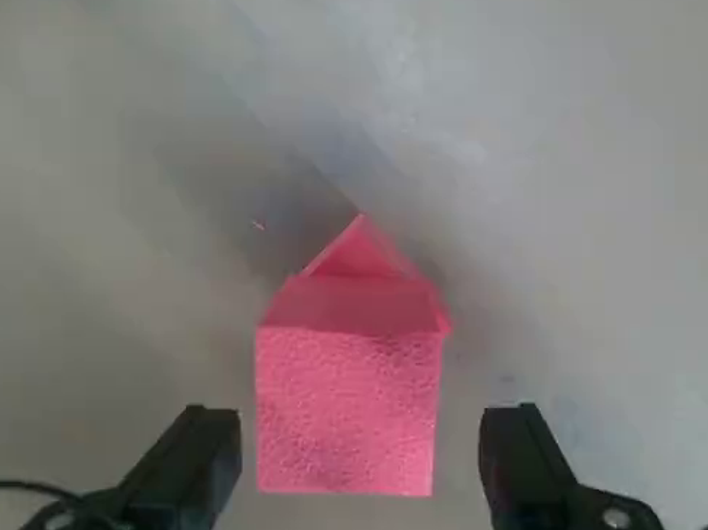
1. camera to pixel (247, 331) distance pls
~31.2 cm
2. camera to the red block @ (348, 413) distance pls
~18.6 cm
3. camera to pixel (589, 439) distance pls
~31.4 cm
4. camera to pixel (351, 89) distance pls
~27.9 cm
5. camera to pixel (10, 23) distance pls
~28.3 cm
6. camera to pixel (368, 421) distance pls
~18.6 cm
